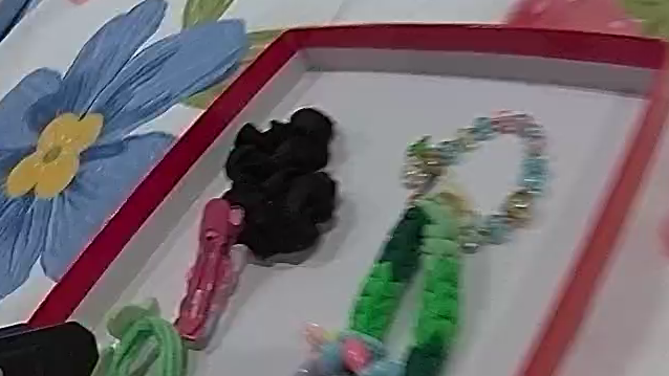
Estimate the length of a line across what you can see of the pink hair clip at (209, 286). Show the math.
Real size ≈ 5.9 cm
Opposite edges: (195, 347), (230, 205)
Apparent size = √((230 − 195)² + (347 − 205)²) = 146 px
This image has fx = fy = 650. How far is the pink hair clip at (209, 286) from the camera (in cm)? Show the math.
Depth = focal length × real size ÷ apparent size = 650 × 5.9 ÷ 146 = 26.3 cm
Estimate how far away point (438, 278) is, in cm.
20.8
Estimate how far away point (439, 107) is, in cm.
28.5
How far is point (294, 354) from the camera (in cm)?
23.2
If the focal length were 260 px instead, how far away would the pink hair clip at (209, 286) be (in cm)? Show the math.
Depth = focal length × real size ÷ apparent size = 260 × 5.9 ÷ 146 = 10.5 cm
